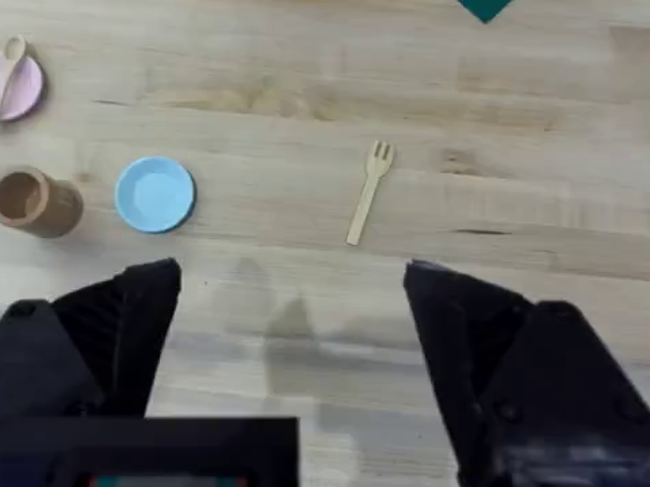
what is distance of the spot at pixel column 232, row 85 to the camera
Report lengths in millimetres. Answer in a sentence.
The spot at pixel column 232, row 85 appears at a camera distance of 516 millimetres.

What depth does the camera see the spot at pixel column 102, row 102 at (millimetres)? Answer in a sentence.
The camera sees the spot at pixel column 102, row 102 at a depth of 506 millimetres.

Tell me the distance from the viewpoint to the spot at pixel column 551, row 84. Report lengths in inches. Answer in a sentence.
The estimated depth of the spot at pixel column 551, row 84 from the camera is 20.9 inches.

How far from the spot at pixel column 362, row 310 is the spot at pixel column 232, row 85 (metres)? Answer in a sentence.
As the crow flies, the spot at pixel column 232, row 85 to the spot at pixel column 362, row 310 is 0.270 metres.

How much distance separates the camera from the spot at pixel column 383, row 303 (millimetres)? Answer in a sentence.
From where the picture was taken, the spot at pixel column 383, row 303 is about 485 millimetres away.

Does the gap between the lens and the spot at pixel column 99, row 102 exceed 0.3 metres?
yes

